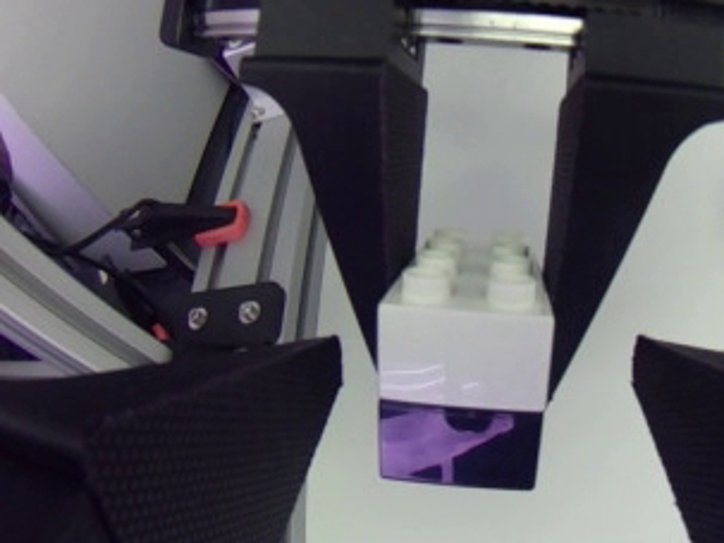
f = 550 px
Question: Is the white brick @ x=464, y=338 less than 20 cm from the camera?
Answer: Yep

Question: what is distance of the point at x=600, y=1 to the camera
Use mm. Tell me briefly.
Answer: From the viewpoint of this photo, the point at x=600, y=1 is 86 mm away.

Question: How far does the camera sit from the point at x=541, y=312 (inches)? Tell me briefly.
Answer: Looking through the camera, the point at x=541, y=312 is about 3.7 in away.

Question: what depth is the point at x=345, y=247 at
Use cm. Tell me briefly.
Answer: From the lens, the point at x=345, y=247 is about 11.3 cm away.

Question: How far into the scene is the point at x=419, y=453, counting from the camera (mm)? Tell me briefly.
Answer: The depth of the point at x=419, y=453 is 104 mm.

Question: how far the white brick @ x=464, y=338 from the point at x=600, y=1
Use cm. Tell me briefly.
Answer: The Euclidean distance from the white brick @ x=464, y=338 to the point at x=600, y=1 measures 6.8 cm.

